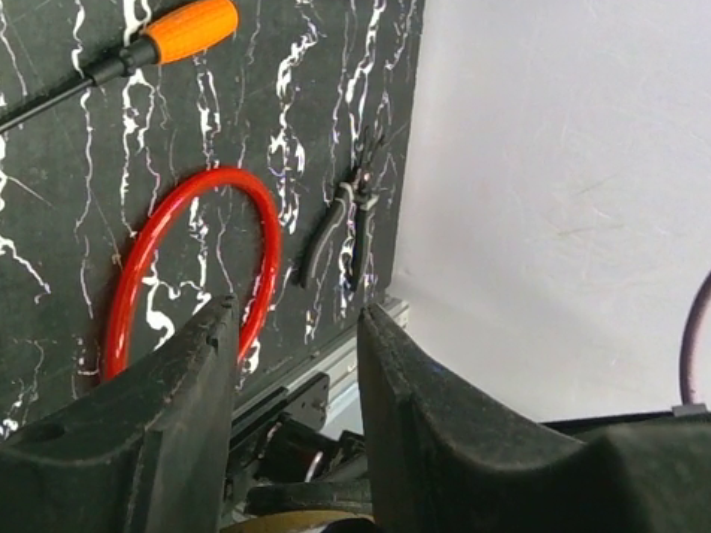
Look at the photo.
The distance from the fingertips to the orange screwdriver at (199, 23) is two hundred seventy-one millimetres.
